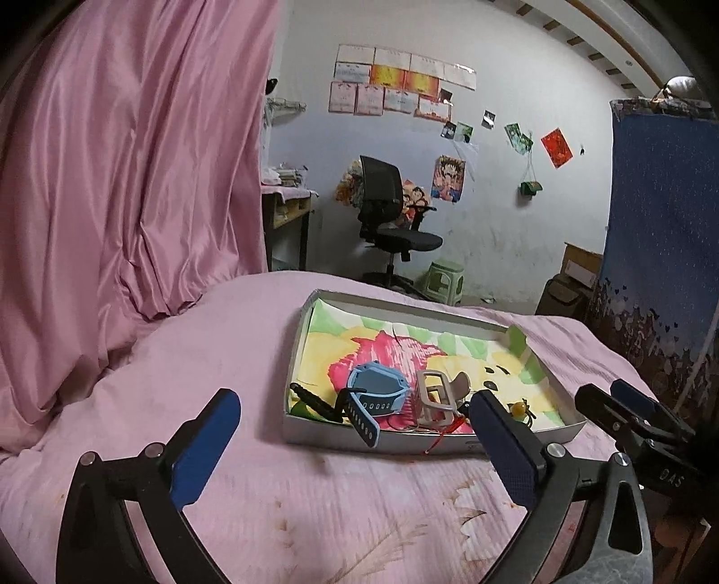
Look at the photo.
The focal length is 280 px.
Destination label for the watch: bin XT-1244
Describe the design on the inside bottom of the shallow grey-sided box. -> A large pink-red flower on yellow and green
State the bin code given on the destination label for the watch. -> XT-1244
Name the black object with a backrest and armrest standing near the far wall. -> It is an office chair.
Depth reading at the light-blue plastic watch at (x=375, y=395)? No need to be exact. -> 204 millimeters
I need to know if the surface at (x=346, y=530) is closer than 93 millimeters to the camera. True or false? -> False
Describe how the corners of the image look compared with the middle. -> Darker, with black vignetting
